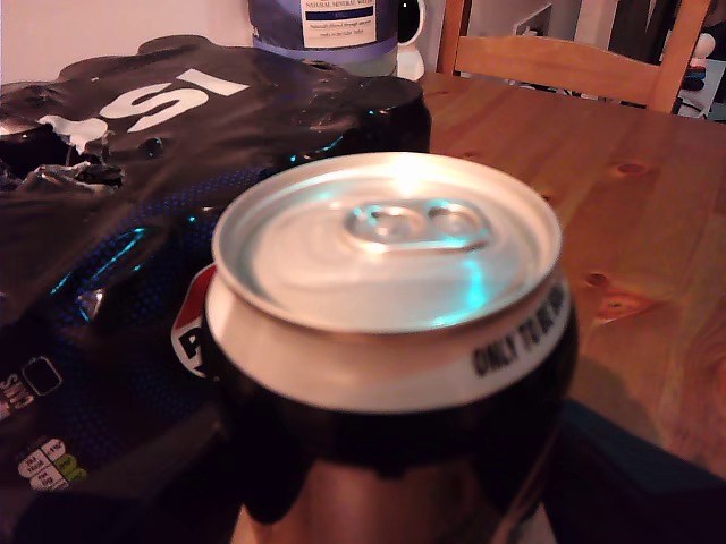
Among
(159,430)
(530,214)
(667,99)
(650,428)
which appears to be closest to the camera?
(530,214)

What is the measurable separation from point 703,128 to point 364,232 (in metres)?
0.597

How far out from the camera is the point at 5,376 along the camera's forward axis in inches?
6.26

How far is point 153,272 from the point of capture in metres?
0.195

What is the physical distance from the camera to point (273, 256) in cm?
7.6

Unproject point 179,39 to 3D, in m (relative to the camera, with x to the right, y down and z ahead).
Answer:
(-0.153, -0.192, 0.414)

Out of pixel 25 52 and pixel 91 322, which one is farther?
pixel 25 52

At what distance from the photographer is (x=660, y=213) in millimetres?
416

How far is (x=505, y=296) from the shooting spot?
7.0 centimetres

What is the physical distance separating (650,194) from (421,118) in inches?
9.54

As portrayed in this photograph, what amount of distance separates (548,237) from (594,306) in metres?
0.279

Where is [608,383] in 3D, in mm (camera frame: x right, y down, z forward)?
(132, 59, 287)

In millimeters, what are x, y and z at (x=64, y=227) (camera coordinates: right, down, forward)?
(-120, -20, 202)

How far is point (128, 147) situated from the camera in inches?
10.58

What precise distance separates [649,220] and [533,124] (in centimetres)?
19.7

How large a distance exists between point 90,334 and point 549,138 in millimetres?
478

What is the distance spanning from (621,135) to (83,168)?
1.623ft

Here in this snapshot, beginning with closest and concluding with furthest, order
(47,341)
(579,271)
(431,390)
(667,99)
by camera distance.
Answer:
(431,390) < (47,341) < (579,271) < (667,99)

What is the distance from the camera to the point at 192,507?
0.093 m

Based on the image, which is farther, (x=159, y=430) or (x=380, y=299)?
(x=159, y=430)

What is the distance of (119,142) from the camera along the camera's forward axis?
275 mm

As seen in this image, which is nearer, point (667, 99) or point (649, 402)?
point (649, 402)

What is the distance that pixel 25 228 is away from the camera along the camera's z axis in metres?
0.199
